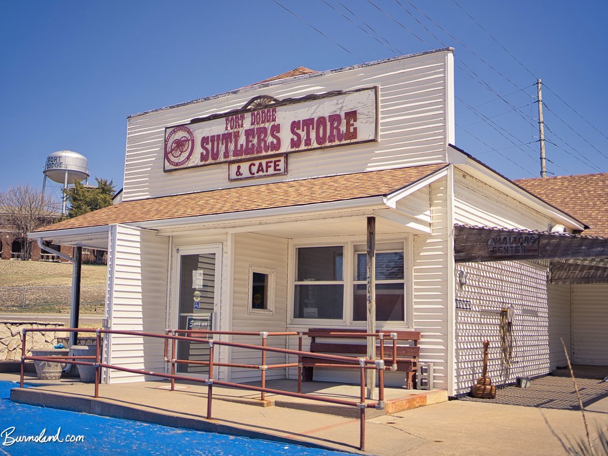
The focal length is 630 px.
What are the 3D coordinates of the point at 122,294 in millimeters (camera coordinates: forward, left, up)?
(11758, 3401, -1240)

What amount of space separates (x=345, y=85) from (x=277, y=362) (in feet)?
18.4

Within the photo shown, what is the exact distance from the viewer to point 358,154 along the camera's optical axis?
39.2 feet

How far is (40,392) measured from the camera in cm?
933

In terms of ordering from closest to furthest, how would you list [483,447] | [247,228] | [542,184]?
[483,447]
[247,228]
[542,184]

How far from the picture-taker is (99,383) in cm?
1107

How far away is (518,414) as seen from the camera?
29.2ft

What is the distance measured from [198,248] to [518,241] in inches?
233

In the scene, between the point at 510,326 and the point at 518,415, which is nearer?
the point at 518,415

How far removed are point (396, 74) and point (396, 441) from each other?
280 inches

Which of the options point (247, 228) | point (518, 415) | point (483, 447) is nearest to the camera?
point (483, 447)

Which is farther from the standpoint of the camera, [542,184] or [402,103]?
[542,184]

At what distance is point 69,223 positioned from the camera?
13672 millimetres

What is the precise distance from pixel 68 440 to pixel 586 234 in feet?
47.4

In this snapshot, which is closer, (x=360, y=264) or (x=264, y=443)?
(x=264, y=443)

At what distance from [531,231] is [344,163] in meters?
3.85

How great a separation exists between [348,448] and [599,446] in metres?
2.37

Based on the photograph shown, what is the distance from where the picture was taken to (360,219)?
967 cm

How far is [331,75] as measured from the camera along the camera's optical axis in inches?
491

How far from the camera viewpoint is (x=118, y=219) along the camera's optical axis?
12854mm

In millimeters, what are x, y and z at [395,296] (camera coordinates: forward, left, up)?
(11000, -1604, -1209)

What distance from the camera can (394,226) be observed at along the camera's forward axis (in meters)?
10.2

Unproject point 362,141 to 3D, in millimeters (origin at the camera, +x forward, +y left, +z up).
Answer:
(11823, -1108, 1623)
